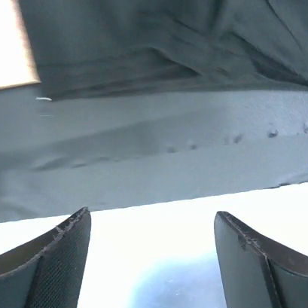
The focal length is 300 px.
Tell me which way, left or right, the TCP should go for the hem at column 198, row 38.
right
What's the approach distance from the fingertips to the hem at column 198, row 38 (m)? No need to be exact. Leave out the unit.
0.10
